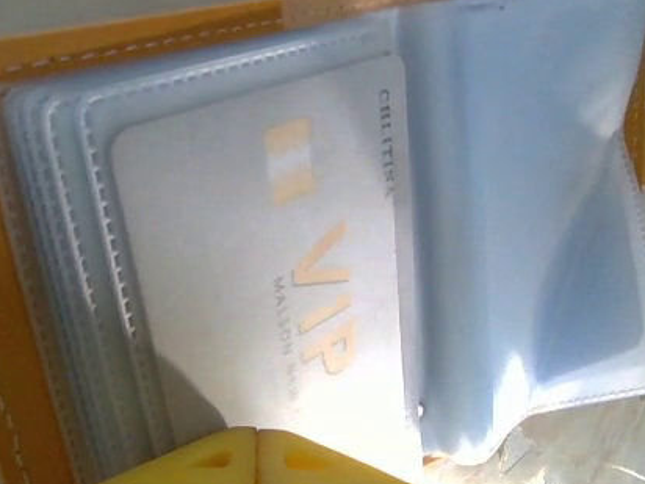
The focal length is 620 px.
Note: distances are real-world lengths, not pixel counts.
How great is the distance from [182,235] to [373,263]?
0.041 m

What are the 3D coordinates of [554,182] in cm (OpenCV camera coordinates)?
(4.8, -1.2, 13.4)

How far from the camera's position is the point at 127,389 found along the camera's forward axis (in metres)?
0.076

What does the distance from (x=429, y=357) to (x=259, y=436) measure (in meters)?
0.050

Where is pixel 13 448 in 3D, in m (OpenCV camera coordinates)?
(-0.040, 0.027, 0.076)

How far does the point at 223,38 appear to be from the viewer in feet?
0.296

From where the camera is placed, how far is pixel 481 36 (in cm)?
11.3

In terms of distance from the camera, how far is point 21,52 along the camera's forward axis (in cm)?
7.0

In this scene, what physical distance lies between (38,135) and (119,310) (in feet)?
0.075

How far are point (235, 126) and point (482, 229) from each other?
0.201ft

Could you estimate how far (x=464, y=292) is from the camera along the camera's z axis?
0.125 metres

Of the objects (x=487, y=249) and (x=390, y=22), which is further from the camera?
(x=487, y=249)

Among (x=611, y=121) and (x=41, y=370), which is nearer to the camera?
(x=41, y=370)

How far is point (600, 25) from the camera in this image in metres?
0.129

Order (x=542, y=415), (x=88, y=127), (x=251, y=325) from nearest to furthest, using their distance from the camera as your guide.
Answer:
(x=88, y=127), (x=251, y=325), (x=542, y=415)

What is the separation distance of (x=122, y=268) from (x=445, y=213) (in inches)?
2.63

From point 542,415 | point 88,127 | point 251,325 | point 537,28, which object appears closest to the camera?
point 88,127

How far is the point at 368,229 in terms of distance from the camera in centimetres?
10.4

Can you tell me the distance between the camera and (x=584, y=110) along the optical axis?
0.133 m

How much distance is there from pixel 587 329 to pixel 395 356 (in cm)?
5.5

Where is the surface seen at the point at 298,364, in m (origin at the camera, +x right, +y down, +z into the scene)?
(-0.004, 0.019, 0.097)

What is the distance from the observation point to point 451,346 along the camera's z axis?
0.127 metres

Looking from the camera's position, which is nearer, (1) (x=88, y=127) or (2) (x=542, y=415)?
(1) (x=88, y=127)
